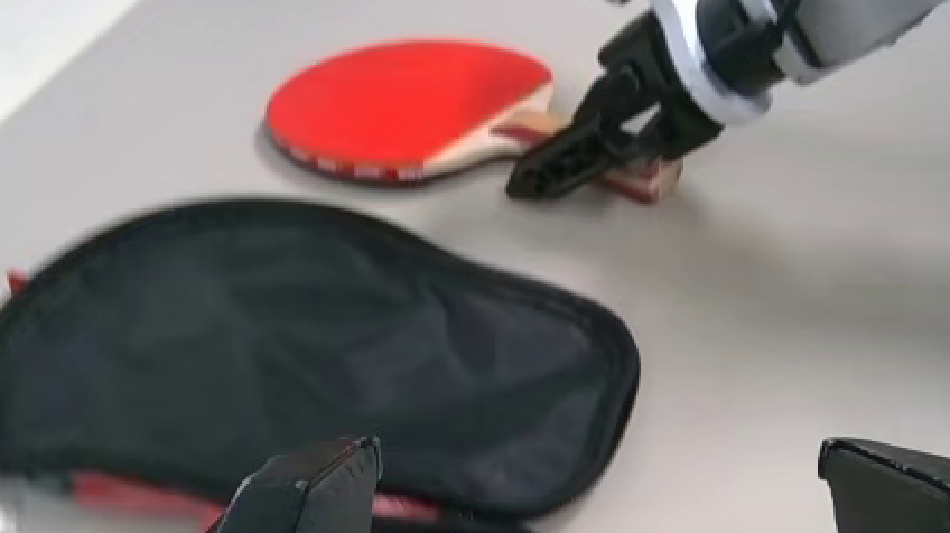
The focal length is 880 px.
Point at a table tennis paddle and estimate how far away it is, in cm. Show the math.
Position in the image: (399, 113)
Endpoints: (275, 144), (549, 75)
Size in the image = sqrt((549 - 275)^2 + (144 - 75)^2) = 283 px
True size: about 15.5 cm
Distance = focal length * true size / size in the image = 880 * 15.5 / 283 = 48.2 cm
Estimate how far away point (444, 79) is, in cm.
50.5
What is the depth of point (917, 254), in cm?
36.5
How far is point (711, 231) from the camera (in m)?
0.390
